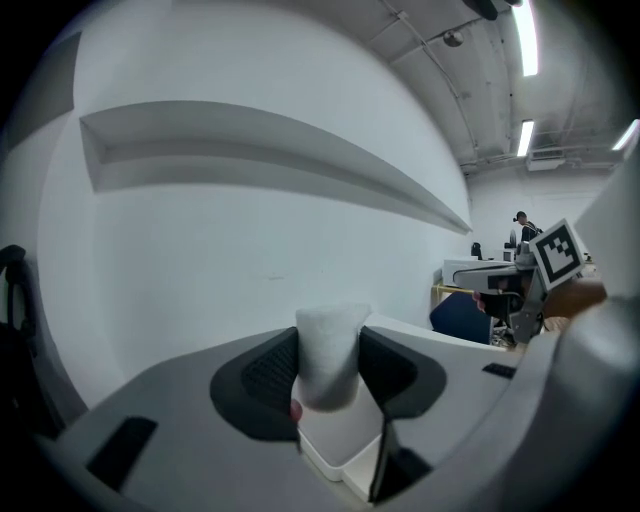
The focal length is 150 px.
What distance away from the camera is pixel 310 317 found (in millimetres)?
87

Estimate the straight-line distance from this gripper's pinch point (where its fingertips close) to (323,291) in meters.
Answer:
0.460

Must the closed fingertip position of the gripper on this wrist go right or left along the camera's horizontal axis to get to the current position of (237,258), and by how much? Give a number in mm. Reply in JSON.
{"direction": "left", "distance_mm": 251}

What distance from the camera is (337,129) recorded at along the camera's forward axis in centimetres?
39.0

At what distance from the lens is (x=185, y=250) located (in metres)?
0.319

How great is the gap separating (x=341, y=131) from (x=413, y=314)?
1239mm

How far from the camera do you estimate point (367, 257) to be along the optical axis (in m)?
0.699

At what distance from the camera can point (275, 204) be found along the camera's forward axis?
1.494 ft

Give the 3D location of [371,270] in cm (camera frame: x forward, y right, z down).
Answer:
(71.8, 23.9, 6.9)

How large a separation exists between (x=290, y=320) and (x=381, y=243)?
22.69 inches

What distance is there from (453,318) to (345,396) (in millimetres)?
1052

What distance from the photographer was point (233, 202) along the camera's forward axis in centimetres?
38.5

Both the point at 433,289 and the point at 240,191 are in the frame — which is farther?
the point at 433,289

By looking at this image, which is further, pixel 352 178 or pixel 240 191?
pixel 352 178

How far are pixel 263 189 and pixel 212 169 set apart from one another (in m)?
0.165

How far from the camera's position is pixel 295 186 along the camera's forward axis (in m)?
0.491

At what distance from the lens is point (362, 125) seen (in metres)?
0.460

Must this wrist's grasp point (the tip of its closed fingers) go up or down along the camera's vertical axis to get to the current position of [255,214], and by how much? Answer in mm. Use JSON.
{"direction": "up", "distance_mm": 180}

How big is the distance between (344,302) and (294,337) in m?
0.565

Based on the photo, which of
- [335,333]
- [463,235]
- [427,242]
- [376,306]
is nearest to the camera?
[335,333]

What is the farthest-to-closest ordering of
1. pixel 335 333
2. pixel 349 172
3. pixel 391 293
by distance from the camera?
pixel 391 293 > pixel 349 172 > pixel 335 333

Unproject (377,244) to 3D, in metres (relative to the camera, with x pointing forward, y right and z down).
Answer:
(0.741, 0.279, -0.061)

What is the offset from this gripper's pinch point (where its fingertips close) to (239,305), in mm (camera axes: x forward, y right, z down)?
(290, -252, 91)

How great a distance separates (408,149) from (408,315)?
108.9 centimetres

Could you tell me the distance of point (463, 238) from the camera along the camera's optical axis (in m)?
2.465

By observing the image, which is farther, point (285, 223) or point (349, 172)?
point (349, 172)

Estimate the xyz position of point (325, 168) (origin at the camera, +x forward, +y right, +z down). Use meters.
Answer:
(0.557, 0.011, -0.354)
